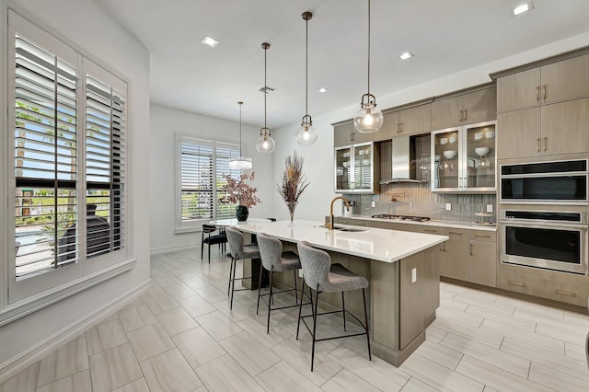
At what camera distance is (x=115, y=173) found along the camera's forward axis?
2996 mm

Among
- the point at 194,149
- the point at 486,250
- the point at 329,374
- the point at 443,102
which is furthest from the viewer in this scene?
the point at 194,149

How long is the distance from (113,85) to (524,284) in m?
5.35

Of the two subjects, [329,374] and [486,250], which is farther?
[486,250]

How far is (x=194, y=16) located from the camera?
2846 millimetres

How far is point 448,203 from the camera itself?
4.28 metres

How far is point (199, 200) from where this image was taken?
20.7 ft

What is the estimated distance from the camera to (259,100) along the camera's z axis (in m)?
5.42

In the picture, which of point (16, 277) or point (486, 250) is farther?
point (486, 250)

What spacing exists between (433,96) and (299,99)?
248cm

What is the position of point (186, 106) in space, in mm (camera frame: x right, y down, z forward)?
(-2393, -1986, 5766)

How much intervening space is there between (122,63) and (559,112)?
506cm

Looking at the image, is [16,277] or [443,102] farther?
[443,102]

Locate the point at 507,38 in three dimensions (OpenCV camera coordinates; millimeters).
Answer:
(2626, -1945, 3211)

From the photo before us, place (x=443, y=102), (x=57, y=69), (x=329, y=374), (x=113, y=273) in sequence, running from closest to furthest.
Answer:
(x=329, y=374) < (x=57, y=69) < (x=113, y=273) < (x=443, y=102)

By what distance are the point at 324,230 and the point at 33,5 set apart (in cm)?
327

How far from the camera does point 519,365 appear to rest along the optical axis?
2016 millimetres

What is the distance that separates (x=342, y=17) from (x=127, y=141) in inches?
113

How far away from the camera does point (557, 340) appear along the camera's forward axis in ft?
7.71

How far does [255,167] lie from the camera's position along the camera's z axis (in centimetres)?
739

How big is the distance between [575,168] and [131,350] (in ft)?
15.6

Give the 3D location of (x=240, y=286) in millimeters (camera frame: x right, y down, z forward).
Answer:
(-772, 1300, 3736)

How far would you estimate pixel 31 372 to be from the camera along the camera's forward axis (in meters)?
1.96
